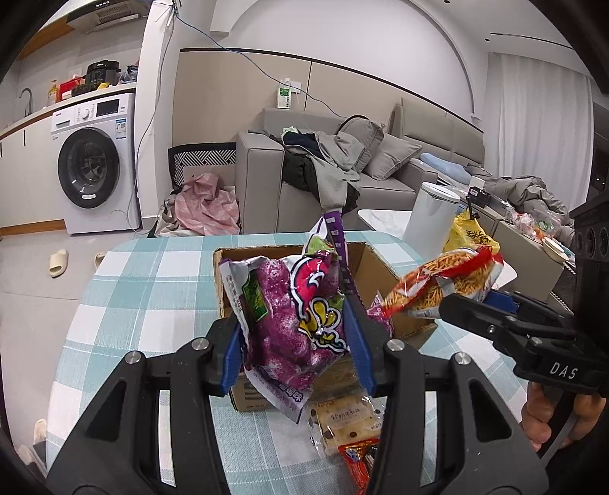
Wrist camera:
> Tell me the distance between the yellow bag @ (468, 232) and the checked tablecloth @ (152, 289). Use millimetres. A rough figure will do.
Somewhere around 981 millimetres.
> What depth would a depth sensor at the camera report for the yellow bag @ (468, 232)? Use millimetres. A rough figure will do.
Looks like 725 millimetres.
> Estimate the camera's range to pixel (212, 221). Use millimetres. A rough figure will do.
About 1390 millimetres.
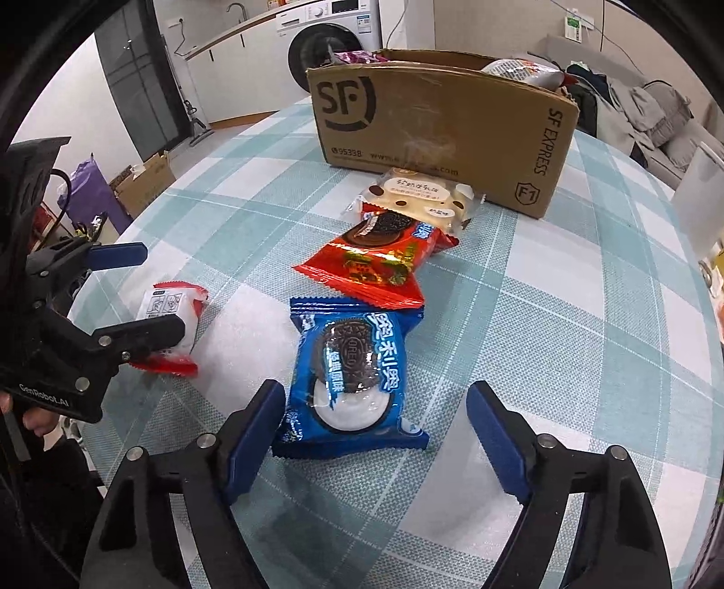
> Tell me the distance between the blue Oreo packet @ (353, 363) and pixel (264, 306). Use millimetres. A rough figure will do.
Somewhere around 83 millimetres.
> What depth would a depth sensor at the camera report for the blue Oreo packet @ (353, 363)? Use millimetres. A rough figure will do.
Looks like 107 millimetres.
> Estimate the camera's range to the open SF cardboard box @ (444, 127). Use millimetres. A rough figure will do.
About 156 millimetres.
